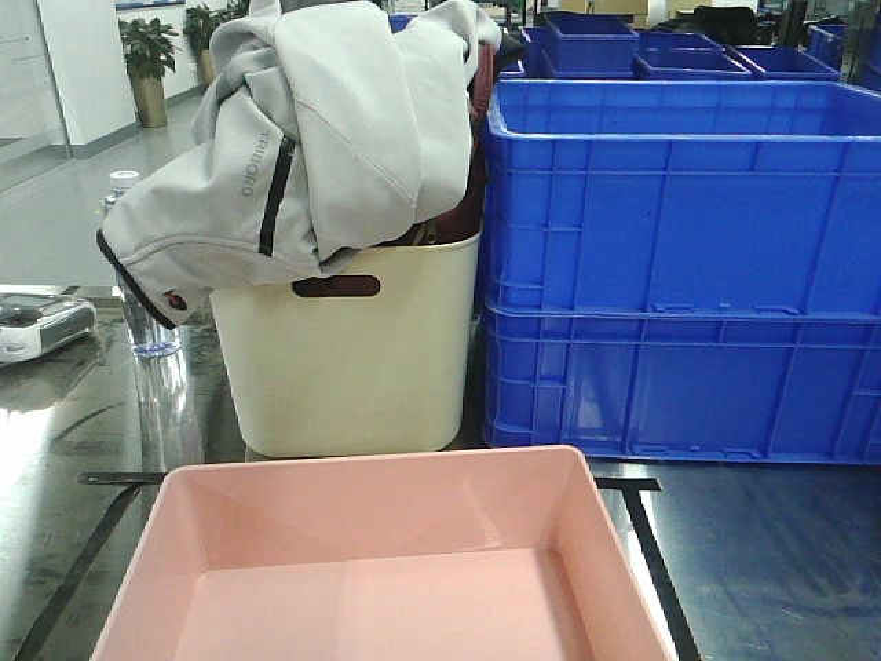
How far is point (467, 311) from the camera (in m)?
0.63
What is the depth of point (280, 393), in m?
0.64
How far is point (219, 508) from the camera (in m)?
0.54
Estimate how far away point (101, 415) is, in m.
0.77
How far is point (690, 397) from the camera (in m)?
0.66
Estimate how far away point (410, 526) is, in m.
0.56
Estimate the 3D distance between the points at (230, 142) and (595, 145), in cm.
28.4
